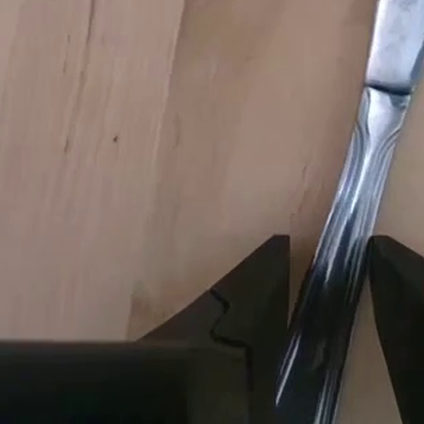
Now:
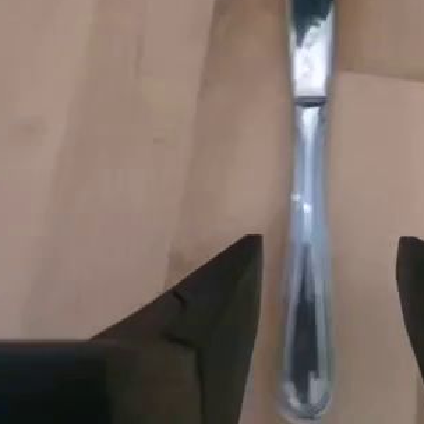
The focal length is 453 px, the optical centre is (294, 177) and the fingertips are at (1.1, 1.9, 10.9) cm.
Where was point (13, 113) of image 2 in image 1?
out of view
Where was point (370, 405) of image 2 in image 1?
out of view
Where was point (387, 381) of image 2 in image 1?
out of view
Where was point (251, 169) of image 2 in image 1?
[252, 167]
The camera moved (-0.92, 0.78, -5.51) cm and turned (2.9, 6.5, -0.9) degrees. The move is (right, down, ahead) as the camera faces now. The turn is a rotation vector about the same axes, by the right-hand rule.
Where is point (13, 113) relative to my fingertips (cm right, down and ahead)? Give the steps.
Match in image 1: out of view, so can't triangulate
Estimated depth ≈ 16.8 cm
Right of the camera ≈ -10.6 cm
Down from the camera ≈ -2.4 cm
Offset = (right, down, depth) - fingertips = (-10.6, -2.4, 16.8) - (1.1, 1.9, 10.9) = (-11.7, -4.3, 5.9) cm
If I closed now, would that point be between the fingertips? no
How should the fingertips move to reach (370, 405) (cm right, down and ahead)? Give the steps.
Match in image 1: out of view, so can't triangulate
Estimated depth ≈ 15.5 cm
Right of the camera = (x - centre x) × depth / focal length = (370 - 294) × 15.5 / 453 = 2.6 cm
Down from the camera = (y - centre y) × depth / focal length = (405 - 177) × 15.5 / 453 = 7.8 cm
Offset = (right, down, depth) - fingertips = (2.6, 7.8, 15.5) - (1.1, 1.9, 10.9) = (1.5, 5.9, 4.6) cm
If I closed now, would that point be between the fingertips? no
